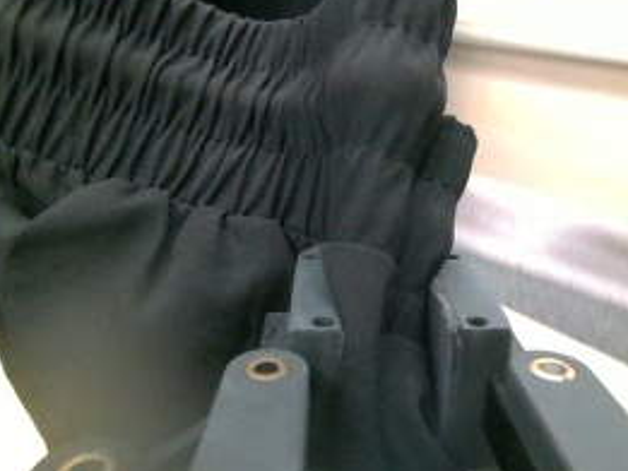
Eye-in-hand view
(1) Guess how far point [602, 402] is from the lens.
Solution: 6.2 centimetres.
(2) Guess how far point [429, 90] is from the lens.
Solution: 9.8 centimetres.
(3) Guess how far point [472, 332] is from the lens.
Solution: 7.4 centimetres.
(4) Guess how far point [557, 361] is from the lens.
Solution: 7.1 centimetres.
